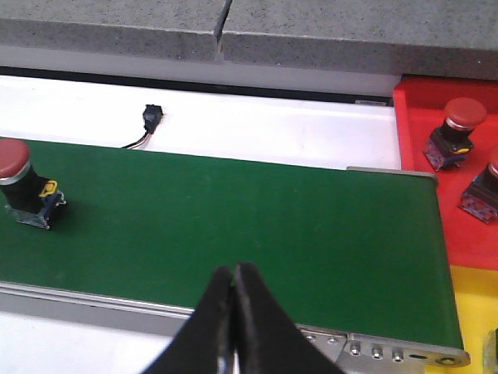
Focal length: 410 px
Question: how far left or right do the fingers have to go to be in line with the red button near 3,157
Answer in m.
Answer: 0.168 metres to the left

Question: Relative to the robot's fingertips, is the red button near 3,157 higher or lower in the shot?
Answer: higher

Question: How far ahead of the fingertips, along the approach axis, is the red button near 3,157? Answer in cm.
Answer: 18.6 centimetres

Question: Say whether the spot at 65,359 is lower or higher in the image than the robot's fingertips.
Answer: lower

